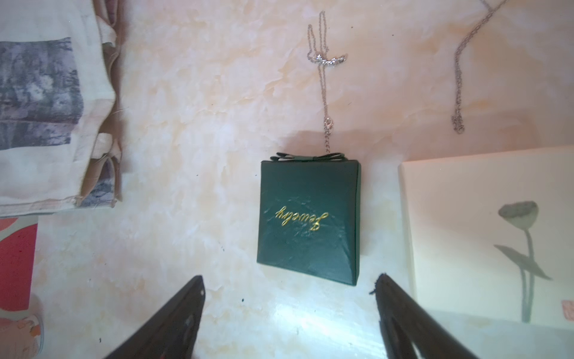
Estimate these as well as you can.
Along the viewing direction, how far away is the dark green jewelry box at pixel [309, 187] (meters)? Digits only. 0.161
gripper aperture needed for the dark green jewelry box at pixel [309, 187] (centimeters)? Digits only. 8.1
